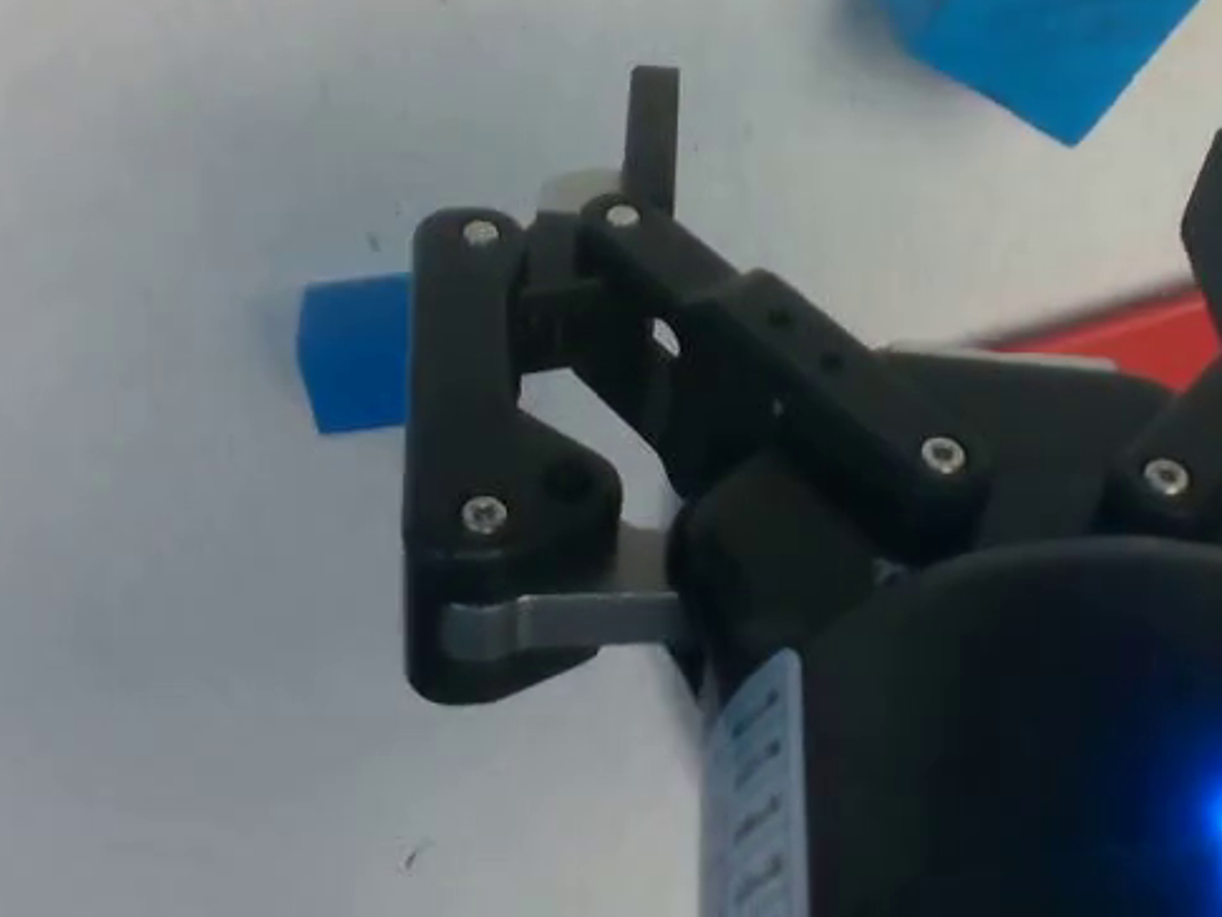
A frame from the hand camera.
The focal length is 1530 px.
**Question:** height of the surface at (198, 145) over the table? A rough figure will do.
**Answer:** 0 millimetres

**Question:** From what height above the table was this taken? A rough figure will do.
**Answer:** 340 millimetres

